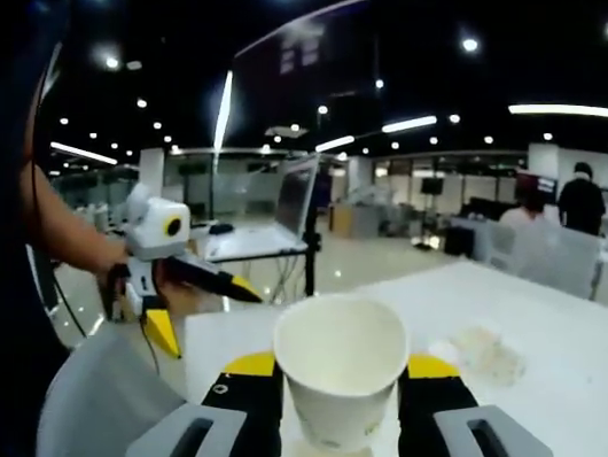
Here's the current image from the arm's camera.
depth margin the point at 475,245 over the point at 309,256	264 centimeters
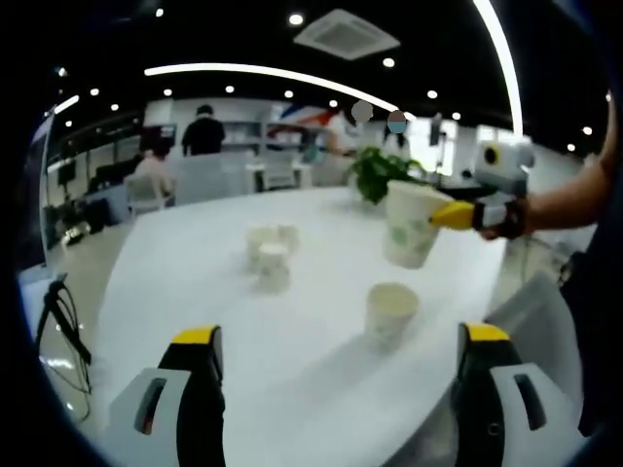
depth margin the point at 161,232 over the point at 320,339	28 centimeters
